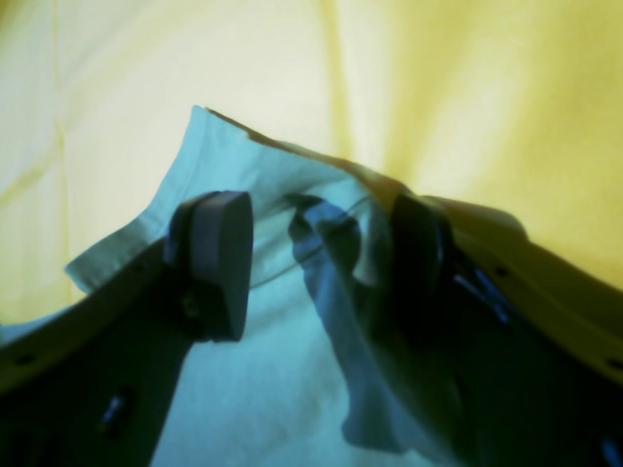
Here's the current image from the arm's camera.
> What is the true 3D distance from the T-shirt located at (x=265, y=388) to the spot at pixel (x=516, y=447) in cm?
10.2
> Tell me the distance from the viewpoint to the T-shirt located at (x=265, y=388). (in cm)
14.8
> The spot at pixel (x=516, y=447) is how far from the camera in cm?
6.7
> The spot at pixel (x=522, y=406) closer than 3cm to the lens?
No.
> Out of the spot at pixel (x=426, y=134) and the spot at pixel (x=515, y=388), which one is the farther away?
spot at pixel (x=426, y=134)
